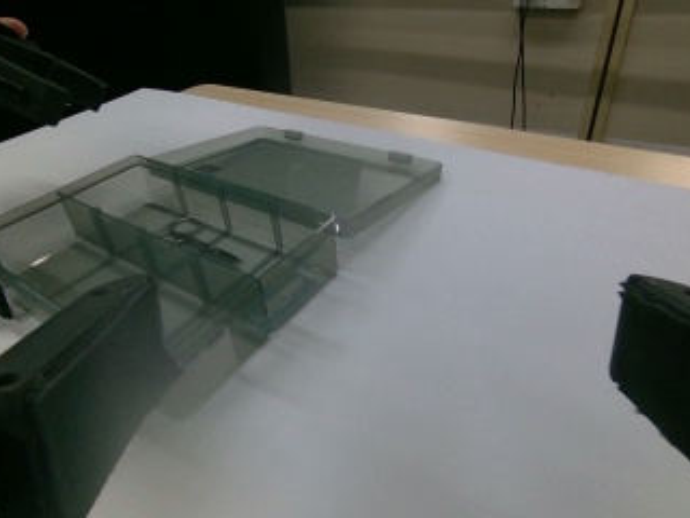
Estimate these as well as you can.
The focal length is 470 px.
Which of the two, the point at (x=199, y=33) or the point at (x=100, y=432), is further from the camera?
the point at (x=199, y=33)
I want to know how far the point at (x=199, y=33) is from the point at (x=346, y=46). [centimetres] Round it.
approx. 62 centimeters
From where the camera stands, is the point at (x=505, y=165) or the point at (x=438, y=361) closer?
the point at (x=438, y=361)
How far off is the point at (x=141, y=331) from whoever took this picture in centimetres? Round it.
approx. 8 centimeters
